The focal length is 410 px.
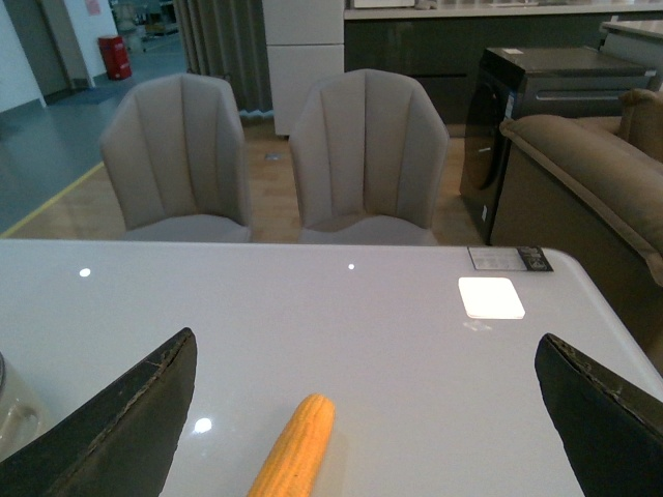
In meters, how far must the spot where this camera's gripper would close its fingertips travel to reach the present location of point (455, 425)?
0.429

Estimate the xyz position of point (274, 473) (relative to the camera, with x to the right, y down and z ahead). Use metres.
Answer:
(-0.051, 0.196, 0.364)

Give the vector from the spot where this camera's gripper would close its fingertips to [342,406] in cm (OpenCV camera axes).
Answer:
(0.5, 15.9, 38.8)

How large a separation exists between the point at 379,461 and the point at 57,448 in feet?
1.383

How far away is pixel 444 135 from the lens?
3.552 feet

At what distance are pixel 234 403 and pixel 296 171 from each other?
0.758 metres

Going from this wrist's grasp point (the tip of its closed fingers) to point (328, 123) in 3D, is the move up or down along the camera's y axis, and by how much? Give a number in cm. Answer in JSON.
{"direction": "up", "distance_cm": 37.9}

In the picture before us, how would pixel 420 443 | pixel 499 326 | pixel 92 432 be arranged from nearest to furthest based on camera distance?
1. pixel 92 432
2. pixel 420 443
3. pixel 499 326

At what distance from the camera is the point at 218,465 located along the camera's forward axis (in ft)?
1.392

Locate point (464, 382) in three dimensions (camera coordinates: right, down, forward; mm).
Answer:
(169, 164, 523)

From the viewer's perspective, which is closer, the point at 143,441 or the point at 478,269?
the point at 143,441

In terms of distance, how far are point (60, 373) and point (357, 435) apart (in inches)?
15.67

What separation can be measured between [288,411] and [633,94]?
164.8 centimetres

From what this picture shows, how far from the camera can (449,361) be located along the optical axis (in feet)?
1.819

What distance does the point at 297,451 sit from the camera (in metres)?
0.382

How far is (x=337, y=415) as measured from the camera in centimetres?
47.6

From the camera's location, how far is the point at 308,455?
38.5 centimetres

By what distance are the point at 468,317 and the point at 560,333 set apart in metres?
0.131

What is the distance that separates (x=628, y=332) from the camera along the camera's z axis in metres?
0.600

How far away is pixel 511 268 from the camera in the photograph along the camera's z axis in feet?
2.396

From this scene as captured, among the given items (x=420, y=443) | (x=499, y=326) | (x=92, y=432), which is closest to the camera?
(x=92, y=432)

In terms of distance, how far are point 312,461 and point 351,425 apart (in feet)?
0.300

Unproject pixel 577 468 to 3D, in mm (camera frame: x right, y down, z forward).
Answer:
(52, 46, 87)

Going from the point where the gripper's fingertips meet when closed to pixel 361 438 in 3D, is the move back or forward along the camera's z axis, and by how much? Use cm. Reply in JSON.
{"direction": "forward", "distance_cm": 35.1}

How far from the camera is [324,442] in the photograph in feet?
1.346

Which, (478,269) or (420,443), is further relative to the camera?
(478,269)

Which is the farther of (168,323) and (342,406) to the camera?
(168,323)
